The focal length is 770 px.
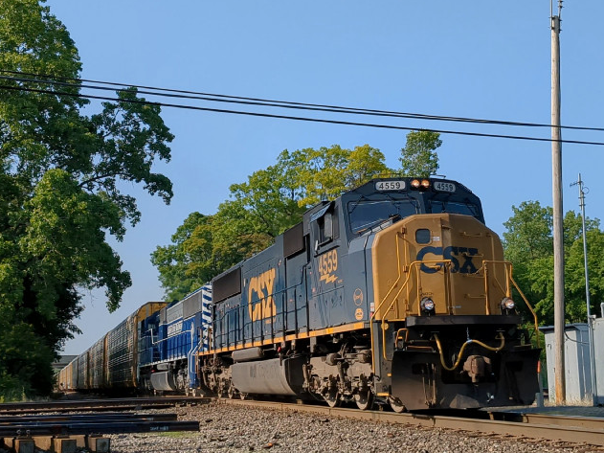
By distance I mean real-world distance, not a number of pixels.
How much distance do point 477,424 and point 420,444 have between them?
1.41 meters

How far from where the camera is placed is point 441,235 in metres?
11.2

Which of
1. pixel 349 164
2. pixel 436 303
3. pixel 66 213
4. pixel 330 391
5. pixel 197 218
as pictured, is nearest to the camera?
pixel 436 303

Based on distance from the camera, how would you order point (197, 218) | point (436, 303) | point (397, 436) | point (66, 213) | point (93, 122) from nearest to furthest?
point (397, 436), point (436, 303), point (66, 213), point (93, 122), point (197, 218)

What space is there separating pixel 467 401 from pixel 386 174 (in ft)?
85.8

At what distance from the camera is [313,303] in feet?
43.5

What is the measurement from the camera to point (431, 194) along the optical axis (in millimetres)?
12179

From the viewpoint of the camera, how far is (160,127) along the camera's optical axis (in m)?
30.2

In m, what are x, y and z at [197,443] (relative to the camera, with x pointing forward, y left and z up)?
(9.60, 1.30, -2.71)

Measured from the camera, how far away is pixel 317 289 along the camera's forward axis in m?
13.2

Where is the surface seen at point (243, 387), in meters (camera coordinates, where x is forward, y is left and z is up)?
(17.05, 1.29, -3.57)

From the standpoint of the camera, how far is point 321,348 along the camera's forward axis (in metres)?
13.2

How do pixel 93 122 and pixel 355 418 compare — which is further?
pixel 93 122

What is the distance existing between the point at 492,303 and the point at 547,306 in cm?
3574

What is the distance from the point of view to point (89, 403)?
17.5 metres

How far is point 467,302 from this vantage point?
11.1 metres

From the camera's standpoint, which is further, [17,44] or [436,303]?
[17,44]

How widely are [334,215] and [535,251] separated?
4566cm

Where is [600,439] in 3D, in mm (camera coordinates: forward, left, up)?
(7747, -3086, -2196)

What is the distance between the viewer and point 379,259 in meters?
11.0

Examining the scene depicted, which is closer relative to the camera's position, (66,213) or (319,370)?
(319,370)

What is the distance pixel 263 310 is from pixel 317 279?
3.28 meters

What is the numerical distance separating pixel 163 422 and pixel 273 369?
484 centimetres
